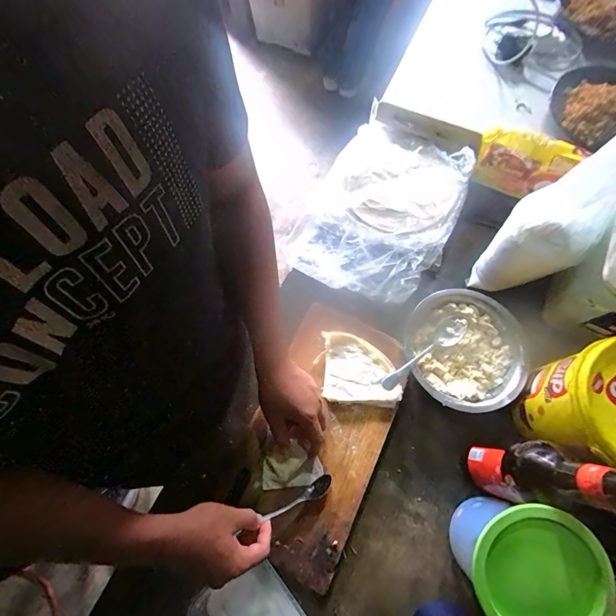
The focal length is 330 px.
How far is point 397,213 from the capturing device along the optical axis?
60.3 cm

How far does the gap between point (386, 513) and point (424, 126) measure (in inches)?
26.79

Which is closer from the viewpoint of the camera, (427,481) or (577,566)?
(577,566)

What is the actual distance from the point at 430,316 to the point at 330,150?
1.56 metres

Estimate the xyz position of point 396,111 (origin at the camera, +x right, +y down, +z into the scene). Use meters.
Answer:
(0.178, -0.393, 0.668)

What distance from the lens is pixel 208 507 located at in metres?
0.38

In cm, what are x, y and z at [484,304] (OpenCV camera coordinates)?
(28.9, -0.6, 54.6)

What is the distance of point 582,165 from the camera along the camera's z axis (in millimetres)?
428

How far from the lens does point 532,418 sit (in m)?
0.47

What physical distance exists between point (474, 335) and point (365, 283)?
19.7 cm

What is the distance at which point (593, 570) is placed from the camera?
1.051 ft

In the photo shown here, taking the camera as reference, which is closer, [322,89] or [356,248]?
[356,248]

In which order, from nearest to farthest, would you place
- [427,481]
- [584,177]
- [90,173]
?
[90,173] < [584,177] < [427,481]

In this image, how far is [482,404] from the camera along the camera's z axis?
0.48 metres

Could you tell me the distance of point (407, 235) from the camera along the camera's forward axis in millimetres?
595

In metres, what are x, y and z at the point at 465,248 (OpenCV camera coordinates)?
(0.294, -0.111, 0.622)

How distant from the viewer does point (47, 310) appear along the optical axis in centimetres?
18.9

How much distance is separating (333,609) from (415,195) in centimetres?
65.3

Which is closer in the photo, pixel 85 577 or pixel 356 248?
pixel 356 248

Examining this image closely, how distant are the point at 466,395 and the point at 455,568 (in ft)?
0.76

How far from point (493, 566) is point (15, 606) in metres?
1.54

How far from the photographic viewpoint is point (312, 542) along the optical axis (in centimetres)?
45.3

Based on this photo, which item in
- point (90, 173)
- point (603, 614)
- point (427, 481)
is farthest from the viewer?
point (427, 481)
